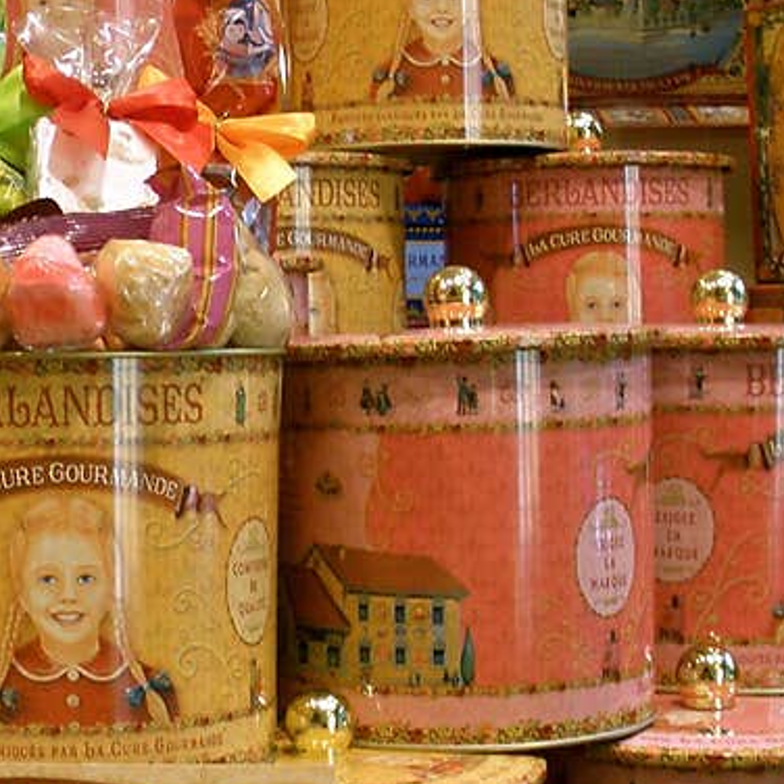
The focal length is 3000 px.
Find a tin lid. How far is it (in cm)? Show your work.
Position in the image: (474, 343)
Opposite edges: (286, 351), (645, 338)
Size in pixels = √((645 − 286)² + (351 − 338)²) = 359 px
Actual size ≈ 16.4 cm
Distance from the camera = focal length × actual size / size in pixels = 3000 × 16.4 / 359 = 137.0 cm
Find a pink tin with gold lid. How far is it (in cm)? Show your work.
Position in the image: (472, 532)
Opposite edges: (438, 274), (497, 745)
Size in pixels = √((497 − 438)² + (745 − 274)²) = 475 px
Actual size ≈ 21.9 cm
Distance from the camera = focal length × actual size / size in pixels = 3000 × 21.9 / 475 = 138.3 cm
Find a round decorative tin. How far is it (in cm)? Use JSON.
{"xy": [65, 555], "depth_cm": 124.9}
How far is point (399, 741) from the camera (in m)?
1.39
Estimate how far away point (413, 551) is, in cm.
138.1
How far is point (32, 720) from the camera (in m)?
1.26
